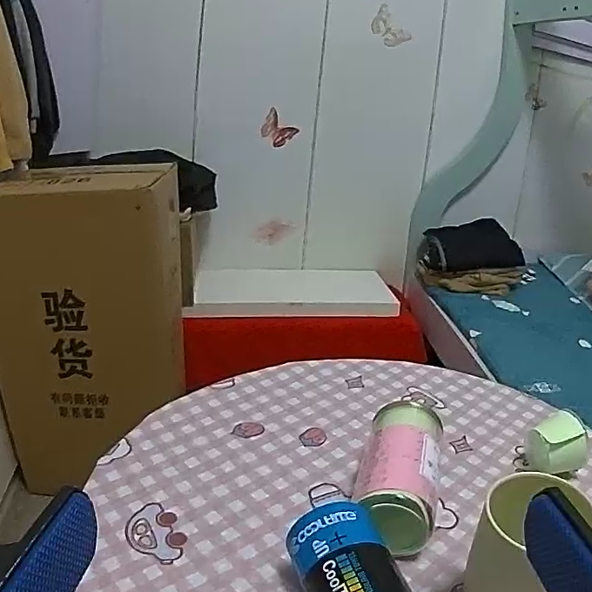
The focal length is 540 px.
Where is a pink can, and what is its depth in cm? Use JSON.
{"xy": [395, 481], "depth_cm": 39.3}
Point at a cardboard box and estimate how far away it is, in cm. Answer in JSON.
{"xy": [77, 253], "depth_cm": 106.8}
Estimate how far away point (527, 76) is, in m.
1.649
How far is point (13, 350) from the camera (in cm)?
116.5
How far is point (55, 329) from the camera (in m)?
1.150
